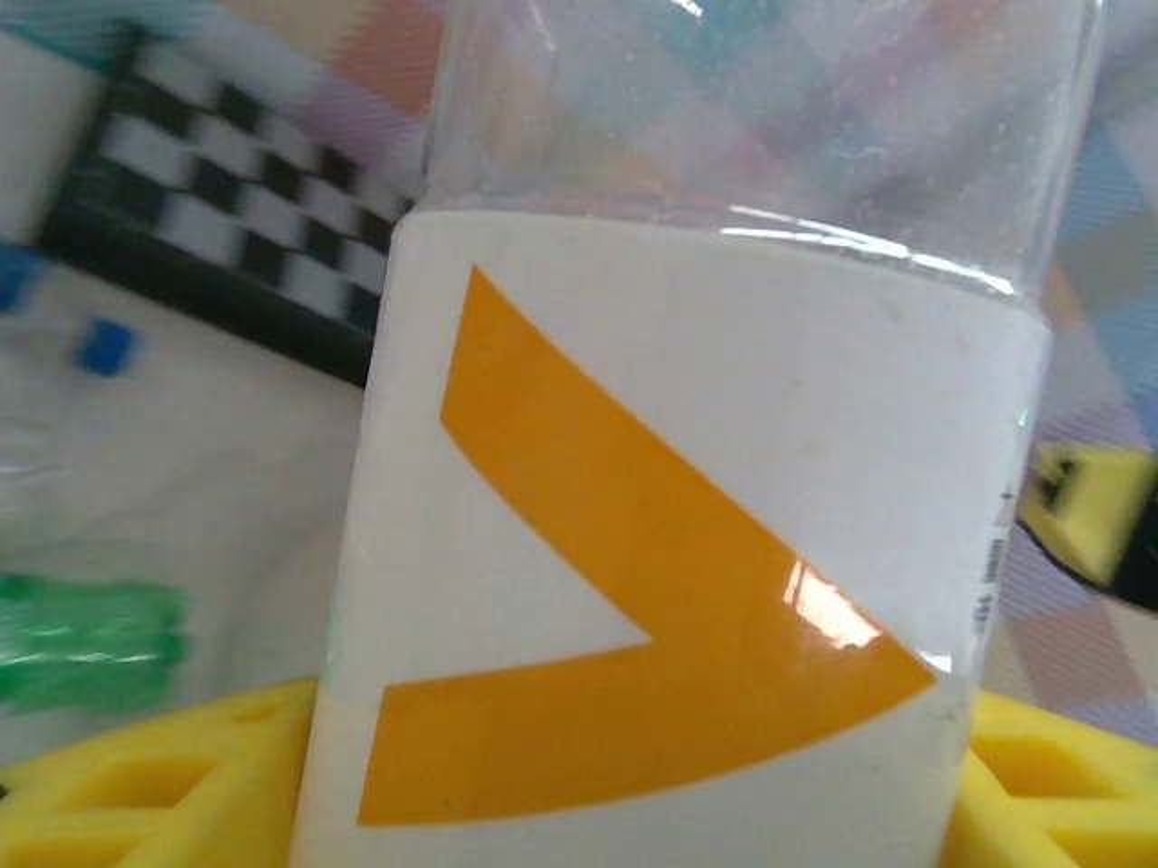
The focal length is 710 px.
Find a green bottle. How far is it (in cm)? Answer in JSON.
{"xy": [82, 646], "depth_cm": 31.2}
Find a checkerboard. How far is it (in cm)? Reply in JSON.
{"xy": [199, 199], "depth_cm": 45.8}
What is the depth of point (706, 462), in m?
0.065
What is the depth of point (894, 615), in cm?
6.7
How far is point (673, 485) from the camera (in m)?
0.065
